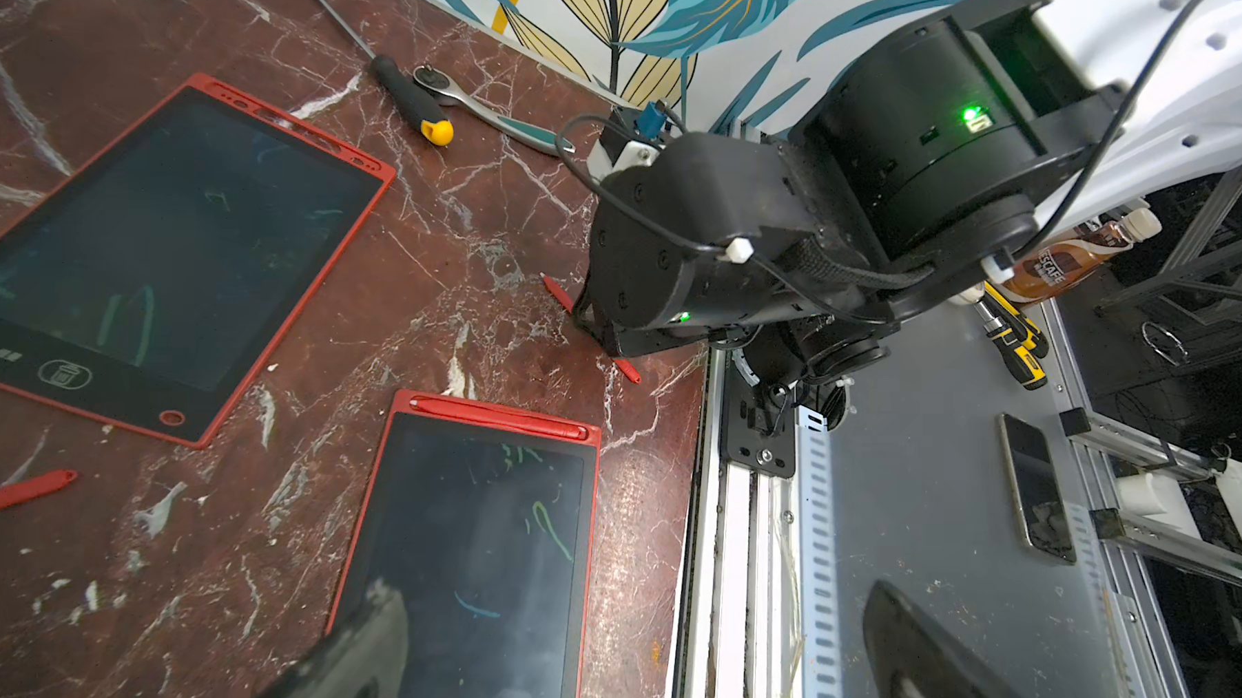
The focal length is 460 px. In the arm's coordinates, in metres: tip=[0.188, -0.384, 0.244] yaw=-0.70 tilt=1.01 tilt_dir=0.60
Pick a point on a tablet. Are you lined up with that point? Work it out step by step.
Tablet: pixel (141, 292)
Where the gripper would land if lowered straight down: (486, 603)
Offset right in the picture ≈ -0.219 m
Offset up in the picture ≈ 0.151 m
Picture right, in the arm's axes = (cos(yaw), sin(yaw)) = (cos(-0.70), sin(-0.70)) = (0.765, -0.644)
Picture up, in the arm's axes = (-sin(yaw), cos(yaw)) = (0.644, 0.765)
Move = offset right × picture right + offset up × picture up = -0.219 × (0.765, -0.644) + 0.151 × (0.644, 0.765) = (-0.070, 0.257) m
Target = tip + move = (0.188, -0.384) + (-0.070, 0.257) = (0.118, -0.127) m
Length of the move = √((-0.070)² + 0.257²) = 0.266 m
Lined up (within 0.02 m)? 0.266 ≥ 0.02, so no
